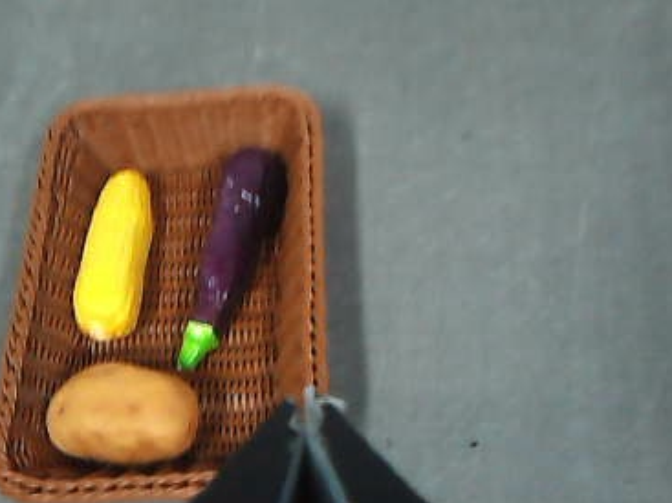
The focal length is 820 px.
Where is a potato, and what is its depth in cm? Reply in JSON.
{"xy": [119, 414], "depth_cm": 46.8}
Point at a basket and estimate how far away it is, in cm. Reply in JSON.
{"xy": [167, 295], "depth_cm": 56.9}
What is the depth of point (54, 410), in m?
0.473
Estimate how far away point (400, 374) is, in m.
0.533
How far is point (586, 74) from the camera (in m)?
0.645
